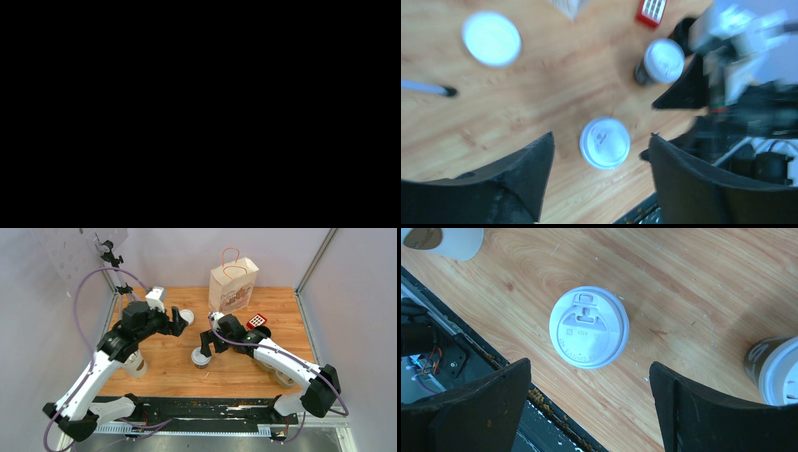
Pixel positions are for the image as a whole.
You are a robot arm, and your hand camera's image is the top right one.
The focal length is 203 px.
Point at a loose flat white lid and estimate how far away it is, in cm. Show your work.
Location: (491, 38)
Opposite edges: (473, 56), (509, 20)
Size in the image = √((509 - 473)² + (56 - 20)²) = 51 px
Actual size ≈ 9.4 cm
Depth = focal length · actual size / size in the image = 203 · 9.4 / 51 = 37.4 cm
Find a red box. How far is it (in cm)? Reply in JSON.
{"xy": [651, 11], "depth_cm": 51.5}
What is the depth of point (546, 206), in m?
0.389
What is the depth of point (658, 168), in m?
0.124
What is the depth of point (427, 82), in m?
0.362
